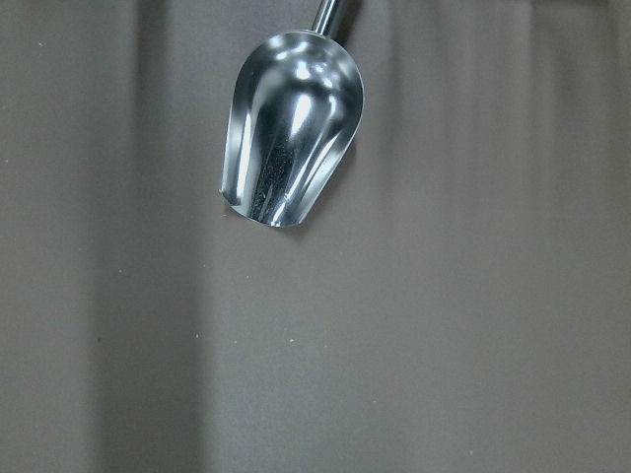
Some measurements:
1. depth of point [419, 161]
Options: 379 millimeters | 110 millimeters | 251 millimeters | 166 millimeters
379 millimeters
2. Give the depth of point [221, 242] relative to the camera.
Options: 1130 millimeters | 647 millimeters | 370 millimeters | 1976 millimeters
370 millimeters
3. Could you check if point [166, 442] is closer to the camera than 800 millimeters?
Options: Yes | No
Yes
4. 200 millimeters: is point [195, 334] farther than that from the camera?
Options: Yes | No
Yes
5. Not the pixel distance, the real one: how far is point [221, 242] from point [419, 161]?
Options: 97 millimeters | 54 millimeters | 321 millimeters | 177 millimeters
177 millimeters
